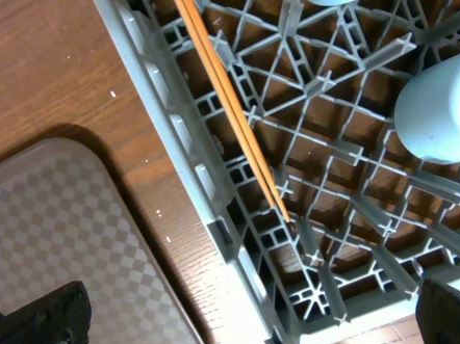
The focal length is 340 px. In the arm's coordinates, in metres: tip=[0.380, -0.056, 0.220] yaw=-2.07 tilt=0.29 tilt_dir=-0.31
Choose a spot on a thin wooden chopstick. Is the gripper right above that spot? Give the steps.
Thin wooden chopstick: at (250, 144)
Where the gripper would land: (260, 191)
Offset right in the image ≈ -0.008 m
Offset up in the image ≈ 0.040 m
Image right, in the arm's axes = (cos(yaw), sin(yaw)) = (cos(-2.07), sin(-2.07)) = (-0.479, -0.878)
Image up, in the arm's axes = (-sin(yaw), cos(yaw)) = (0.878, -0.479)
Move = offset right × image right + offset up × image up = -0.008 × (-0.479, -0.878) + 0.040 × (0.878, -0.479) = (0.039, -0.012) m
New position = tip + move = (0.380, -0.056) + (0.039, -0.012) = (0.419, -0.068) m
Length of the move = √(0.039² + (-0.012)²) = 0.041 m
Lined up (within 0.02 m)? 0.041 ≥ 0.02, so no
